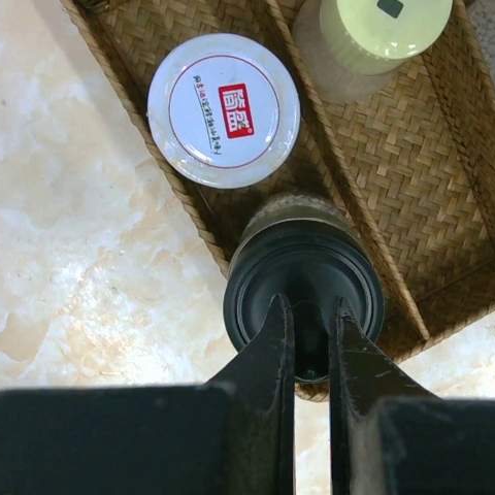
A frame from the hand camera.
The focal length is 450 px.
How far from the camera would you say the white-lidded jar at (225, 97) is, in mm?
179 mm
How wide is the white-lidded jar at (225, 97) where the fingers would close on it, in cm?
6 cm
